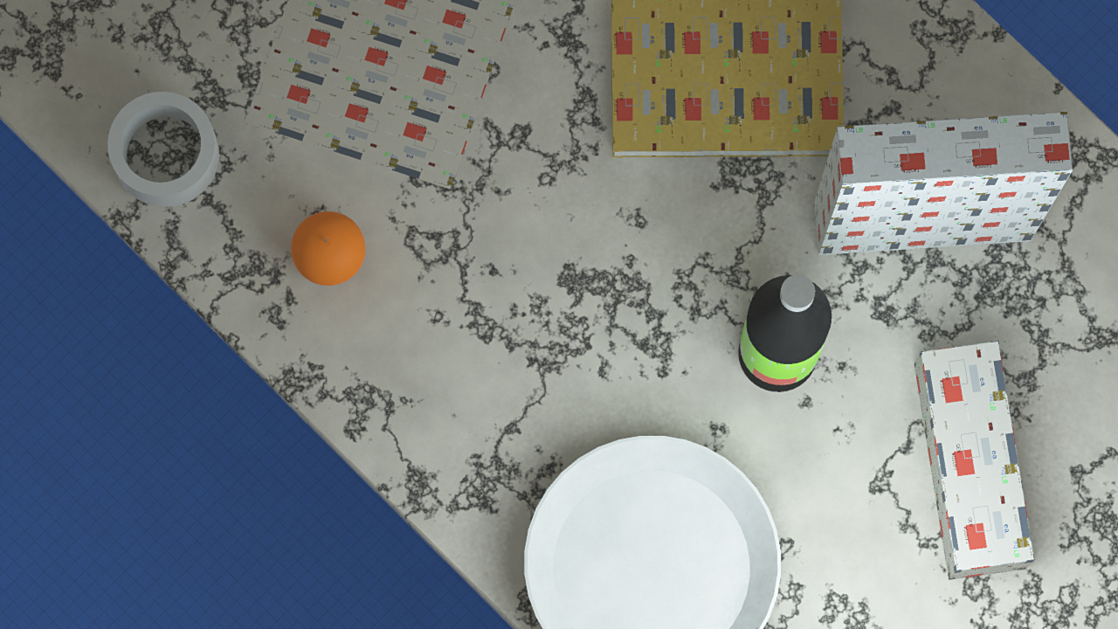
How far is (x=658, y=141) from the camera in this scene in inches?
143.35

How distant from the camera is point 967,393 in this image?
3549 millimetres

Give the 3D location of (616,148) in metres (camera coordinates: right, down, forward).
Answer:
(0.055, -0.159, 3.640)

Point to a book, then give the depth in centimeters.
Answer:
[726,78], 365.3 centimeters

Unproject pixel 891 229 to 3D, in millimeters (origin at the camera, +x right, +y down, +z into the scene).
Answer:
(311, -80, 3550)

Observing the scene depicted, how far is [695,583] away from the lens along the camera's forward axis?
3.582 meters

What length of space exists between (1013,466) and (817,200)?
1.035 feet

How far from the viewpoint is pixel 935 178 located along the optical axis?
10.993 feet

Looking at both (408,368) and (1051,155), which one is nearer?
(1051,155)

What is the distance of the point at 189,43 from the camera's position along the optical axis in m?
3.684

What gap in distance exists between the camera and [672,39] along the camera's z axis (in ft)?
12.009

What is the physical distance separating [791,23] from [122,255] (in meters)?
1.030

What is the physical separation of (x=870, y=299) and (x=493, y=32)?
1.467ft

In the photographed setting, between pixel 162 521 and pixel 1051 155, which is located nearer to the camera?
pixel 1051 155

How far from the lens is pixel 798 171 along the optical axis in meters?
3.661

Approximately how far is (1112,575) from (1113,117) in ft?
3.100

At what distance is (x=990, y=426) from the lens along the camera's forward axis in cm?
354.4

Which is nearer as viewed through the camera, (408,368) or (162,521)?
(408,368)
